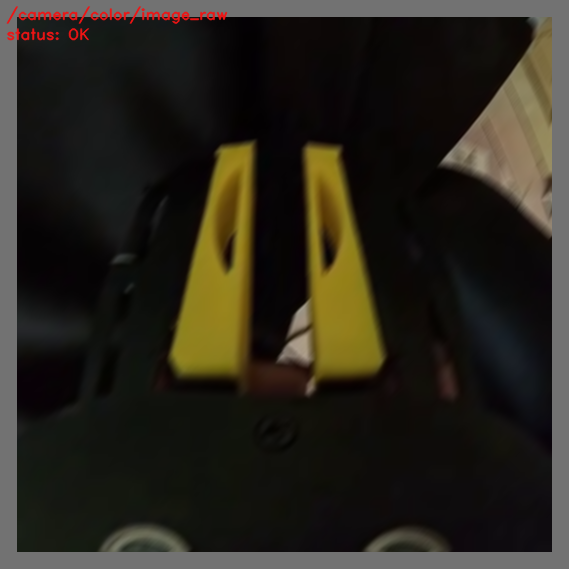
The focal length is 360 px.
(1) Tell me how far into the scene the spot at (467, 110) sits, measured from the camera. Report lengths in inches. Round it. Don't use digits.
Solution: Eighteen inches
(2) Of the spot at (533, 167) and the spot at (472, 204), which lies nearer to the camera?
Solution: The spot at (472, 204)
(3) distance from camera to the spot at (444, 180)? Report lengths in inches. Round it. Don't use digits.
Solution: Nineteen inches
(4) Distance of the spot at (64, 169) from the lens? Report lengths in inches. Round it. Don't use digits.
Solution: Nine inches
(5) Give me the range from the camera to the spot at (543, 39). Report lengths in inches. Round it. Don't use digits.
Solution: Sixty-one inches
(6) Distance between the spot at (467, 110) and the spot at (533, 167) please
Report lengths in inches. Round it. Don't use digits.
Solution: Ninety-eight inches
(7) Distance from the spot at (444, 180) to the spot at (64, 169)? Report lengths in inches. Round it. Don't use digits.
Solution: Nineteen inches
